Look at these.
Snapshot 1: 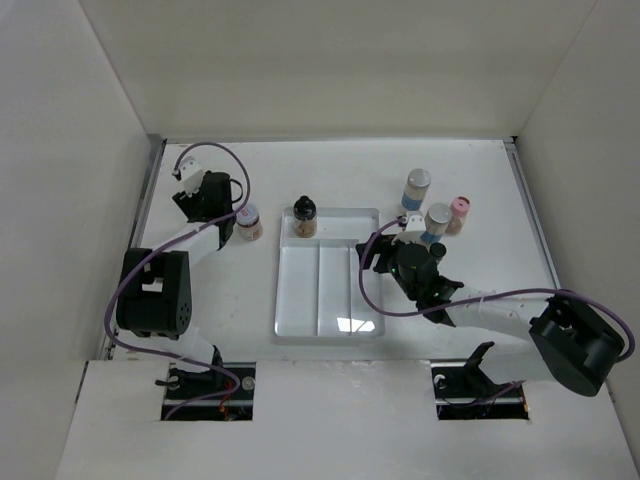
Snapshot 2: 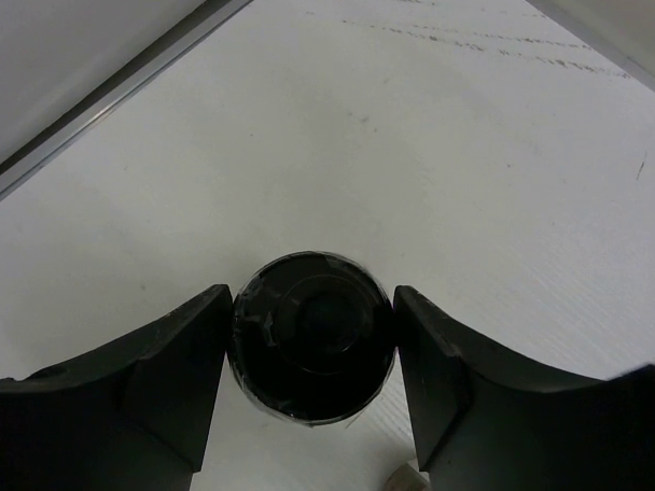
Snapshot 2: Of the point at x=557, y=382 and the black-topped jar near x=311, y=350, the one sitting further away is the black-topped jar near x=311, y=350.
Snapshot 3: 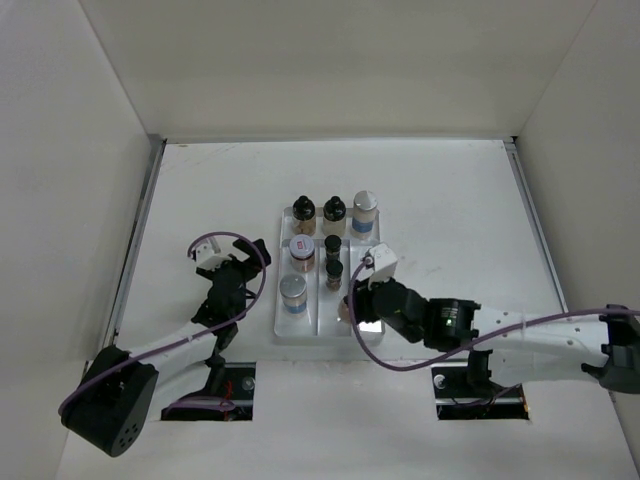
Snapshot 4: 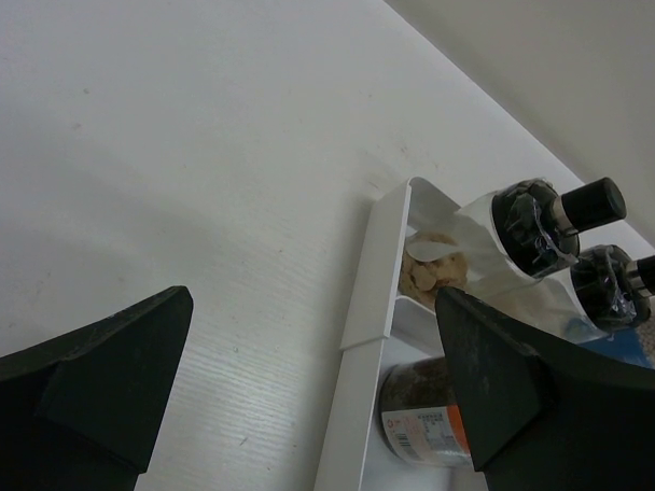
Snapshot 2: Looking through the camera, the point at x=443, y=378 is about 0.088 meters away.
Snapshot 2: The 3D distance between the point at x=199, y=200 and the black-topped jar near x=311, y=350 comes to 0.167 meters.
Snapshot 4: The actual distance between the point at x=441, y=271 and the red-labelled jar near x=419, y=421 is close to 0.102 meters.
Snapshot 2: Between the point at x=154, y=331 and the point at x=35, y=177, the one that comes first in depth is the point at x=154, y=331.
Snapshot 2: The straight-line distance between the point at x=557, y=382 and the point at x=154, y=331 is 0.085 meters.
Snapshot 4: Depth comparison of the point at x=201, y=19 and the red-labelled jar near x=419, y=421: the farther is the point at x=201, y=19.
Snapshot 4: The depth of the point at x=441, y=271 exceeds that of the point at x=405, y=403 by 0.051 meters.
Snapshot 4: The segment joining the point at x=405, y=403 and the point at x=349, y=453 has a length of 0.046 meters.
